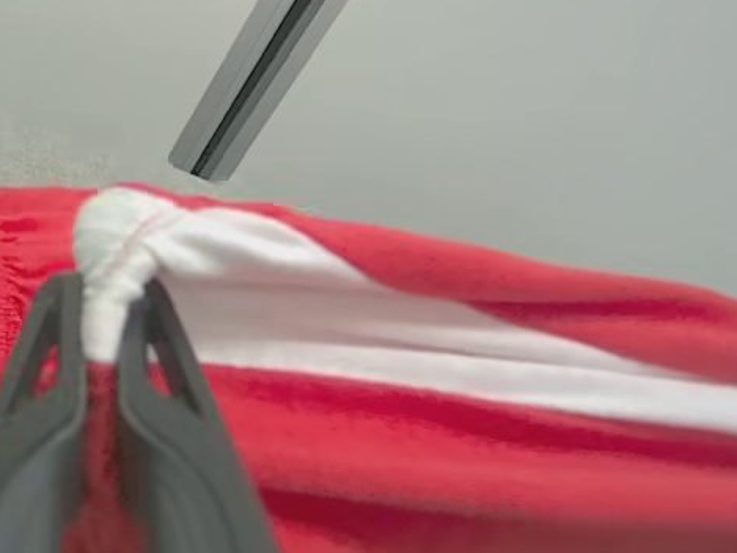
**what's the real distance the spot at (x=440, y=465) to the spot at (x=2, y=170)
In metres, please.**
About 0.242 m apart.

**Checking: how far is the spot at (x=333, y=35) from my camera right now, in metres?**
Roughly 0.709 m from the viewpoint.

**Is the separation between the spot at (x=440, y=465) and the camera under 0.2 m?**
yes

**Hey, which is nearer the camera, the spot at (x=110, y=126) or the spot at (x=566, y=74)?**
The nearer one is the spot at (x=110, y=126).

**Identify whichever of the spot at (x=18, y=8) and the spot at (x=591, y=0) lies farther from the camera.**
The spot at (x=591, y=0) is further.

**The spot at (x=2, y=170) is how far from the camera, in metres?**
Roughly 0.295 m.

